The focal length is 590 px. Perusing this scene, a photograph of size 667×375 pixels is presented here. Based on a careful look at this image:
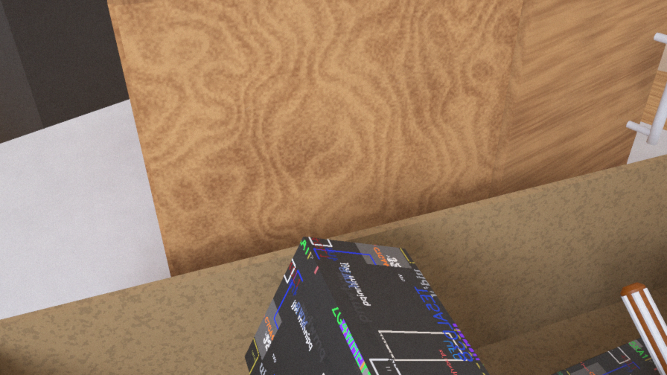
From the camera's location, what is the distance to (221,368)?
43.0 cm

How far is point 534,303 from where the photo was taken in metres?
0.529

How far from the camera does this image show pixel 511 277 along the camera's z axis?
49.5 centimetres

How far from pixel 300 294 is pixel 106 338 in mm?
151

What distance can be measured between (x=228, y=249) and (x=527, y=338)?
0.937 feet

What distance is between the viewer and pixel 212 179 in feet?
1.442

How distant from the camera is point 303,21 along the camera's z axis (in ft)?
1.298

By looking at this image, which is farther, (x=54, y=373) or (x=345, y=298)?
(x=54, y=373)

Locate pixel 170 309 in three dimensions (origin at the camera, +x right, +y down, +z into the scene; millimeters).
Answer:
(-105, 78, 382)

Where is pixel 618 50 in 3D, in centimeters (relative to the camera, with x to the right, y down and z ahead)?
(27.0, -12.9, 56.0)

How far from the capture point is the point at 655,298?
58.4 cm

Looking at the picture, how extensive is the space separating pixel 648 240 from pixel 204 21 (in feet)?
1.417

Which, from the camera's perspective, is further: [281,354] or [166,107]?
[166,107]

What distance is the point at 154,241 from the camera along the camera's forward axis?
667 mm

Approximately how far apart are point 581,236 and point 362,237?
0.208m

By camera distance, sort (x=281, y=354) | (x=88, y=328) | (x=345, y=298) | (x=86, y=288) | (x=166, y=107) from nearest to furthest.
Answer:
(x=345, y=298) → (x=281, y=354) → (x=88, y=328) → (x=166, y=107) → (x=86, y=288)

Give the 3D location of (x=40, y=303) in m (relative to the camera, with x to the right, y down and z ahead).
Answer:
(-0.292, 0.116, 0.591)

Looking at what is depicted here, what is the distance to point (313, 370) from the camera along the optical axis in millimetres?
284

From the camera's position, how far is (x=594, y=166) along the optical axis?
0.649m

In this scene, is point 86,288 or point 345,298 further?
point 86,288

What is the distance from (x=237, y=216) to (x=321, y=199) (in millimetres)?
70

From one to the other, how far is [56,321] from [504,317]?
36.1 cm

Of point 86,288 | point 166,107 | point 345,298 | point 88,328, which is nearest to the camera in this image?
point 345,298
